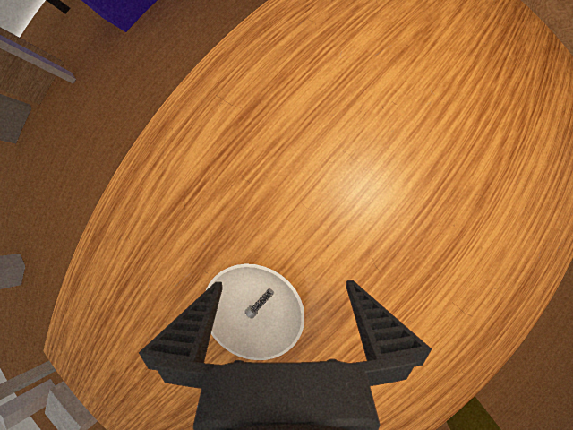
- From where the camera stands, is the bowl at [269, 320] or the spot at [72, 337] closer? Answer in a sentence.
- The bowl at [269, 320] is nearer.
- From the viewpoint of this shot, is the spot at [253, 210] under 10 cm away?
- nope
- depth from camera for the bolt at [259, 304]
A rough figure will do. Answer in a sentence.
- The depth is 25 cm.
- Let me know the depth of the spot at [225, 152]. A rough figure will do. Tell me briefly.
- Approximately 27 cm.
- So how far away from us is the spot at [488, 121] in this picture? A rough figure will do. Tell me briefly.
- Looks like 23 cm.
